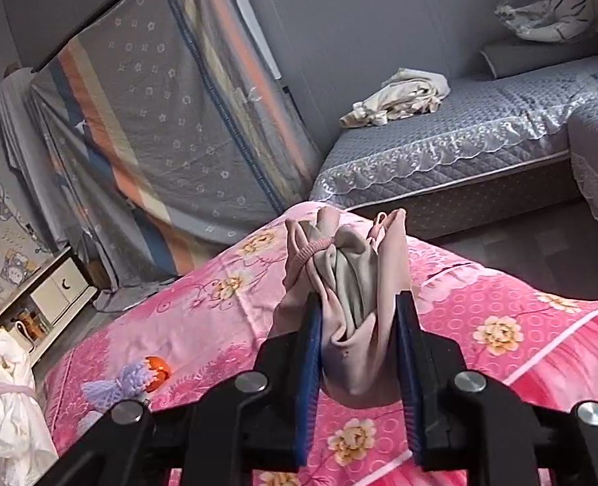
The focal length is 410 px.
Say the depth of the point at (148, 251).
(A) 4.78 m
(B) 2.53 m
Answer: B
Say the depth of the point at (144, 280).
(A) 4.36 m
(B) 2.70 m
Answer: B
Say the depth of the point at (431, 161).
(A) 0.79 m
(B) 1.33 m
(C) 2.24 m
Answer: B
Say the depth of the pink bedspread at (527, 333).
(A) 0.35 m
(B) 0.67 m
Answer: A
Say the depth of the point at (240, 46).
(A) 1.80 m
(B) 7.00 m
(C) 3.56 m
(D) 13.80 m
Answer: A
